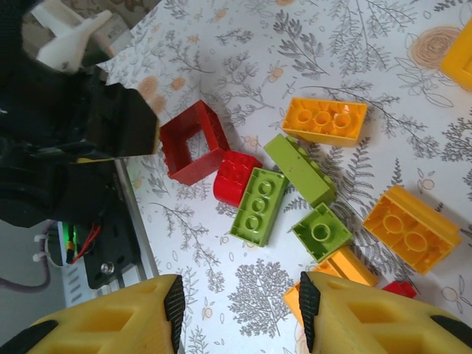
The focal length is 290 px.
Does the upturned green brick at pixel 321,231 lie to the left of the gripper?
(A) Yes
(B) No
B
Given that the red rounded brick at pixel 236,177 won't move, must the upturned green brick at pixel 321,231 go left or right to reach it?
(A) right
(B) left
B
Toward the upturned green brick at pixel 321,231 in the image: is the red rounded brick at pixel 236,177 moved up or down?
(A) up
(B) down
B
